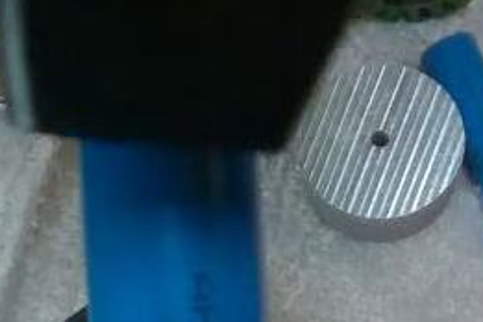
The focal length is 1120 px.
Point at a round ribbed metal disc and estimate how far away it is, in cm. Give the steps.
Pixel: (380, 137)
Opposite edges: (379, 65), (379, 239)
Apparent size = 239 − 65 = 174 px
True size ≈ 5.2 cm
Depth = focal length × true size ÷ apparent size = 1120 × 5.2 ÷ 174 = 33.5 cm
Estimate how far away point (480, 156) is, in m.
0.34
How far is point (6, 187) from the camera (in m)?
0.37
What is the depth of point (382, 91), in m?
0.33
